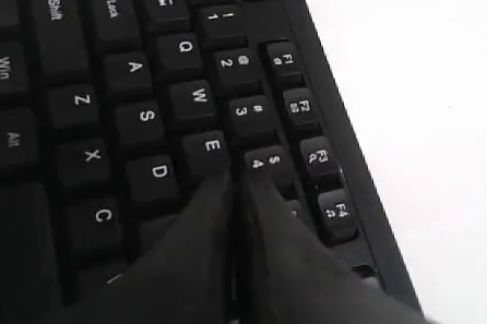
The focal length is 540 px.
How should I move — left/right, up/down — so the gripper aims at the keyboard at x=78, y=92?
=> left: 50 mm and up: 11 mm
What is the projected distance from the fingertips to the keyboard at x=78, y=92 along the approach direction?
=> roughly 62 mm
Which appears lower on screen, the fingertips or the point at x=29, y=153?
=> the fingertips
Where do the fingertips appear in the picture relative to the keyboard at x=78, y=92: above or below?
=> below
